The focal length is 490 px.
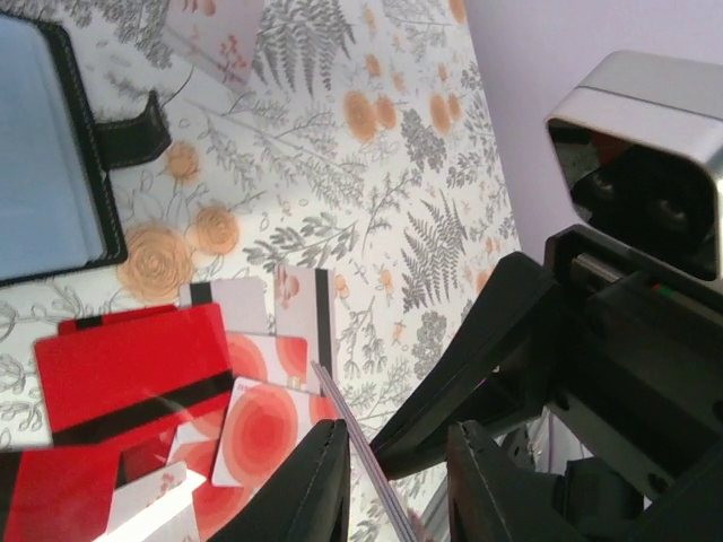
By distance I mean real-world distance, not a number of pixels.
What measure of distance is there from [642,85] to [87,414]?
226 mm

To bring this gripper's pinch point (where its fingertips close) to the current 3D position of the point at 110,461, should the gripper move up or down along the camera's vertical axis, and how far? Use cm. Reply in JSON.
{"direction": "down", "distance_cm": 4.6}

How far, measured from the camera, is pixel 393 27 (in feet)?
1.472

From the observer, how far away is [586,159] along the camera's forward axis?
0.105 m

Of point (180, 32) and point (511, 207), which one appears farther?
point (511, 207)

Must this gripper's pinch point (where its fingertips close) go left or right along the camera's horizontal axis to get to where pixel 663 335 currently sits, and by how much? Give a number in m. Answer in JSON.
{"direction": "right", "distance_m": 0.071}

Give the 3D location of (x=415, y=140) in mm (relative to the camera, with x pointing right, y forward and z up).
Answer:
(51, 458, 123)

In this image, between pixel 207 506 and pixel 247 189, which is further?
pixel 247 189

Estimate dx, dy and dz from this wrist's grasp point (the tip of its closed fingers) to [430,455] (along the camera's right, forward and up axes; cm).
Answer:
(1.4, 5.6, -2.3)

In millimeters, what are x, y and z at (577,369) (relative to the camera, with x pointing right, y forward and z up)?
(75, 165, -34)

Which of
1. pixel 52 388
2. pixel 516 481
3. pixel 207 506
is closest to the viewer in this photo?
pixel 516 481

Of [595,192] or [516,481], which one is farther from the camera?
[595,192]

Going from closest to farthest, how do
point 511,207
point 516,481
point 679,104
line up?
point 516,481
point 679,104
point 511,207

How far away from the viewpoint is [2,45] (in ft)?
0.619

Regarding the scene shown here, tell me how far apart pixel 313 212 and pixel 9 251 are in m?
0.182

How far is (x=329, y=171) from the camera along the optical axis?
1.154 feet

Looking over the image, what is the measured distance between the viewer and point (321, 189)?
344mm

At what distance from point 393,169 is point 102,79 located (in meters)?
0.241

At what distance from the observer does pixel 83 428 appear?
0.206 m

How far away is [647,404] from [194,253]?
21.3 centimetres

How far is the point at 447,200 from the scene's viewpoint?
49.6 centimetres

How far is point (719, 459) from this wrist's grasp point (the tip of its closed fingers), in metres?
0.069

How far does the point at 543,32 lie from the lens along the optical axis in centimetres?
60.0

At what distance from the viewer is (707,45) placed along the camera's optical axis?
513 millimetres

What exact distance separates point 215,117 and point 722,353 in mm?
259

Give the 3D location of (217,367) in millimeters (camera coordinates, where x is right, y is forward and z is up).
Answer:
(-74, 259, -50)

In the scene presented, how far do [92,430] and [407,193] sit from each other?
0.304 m
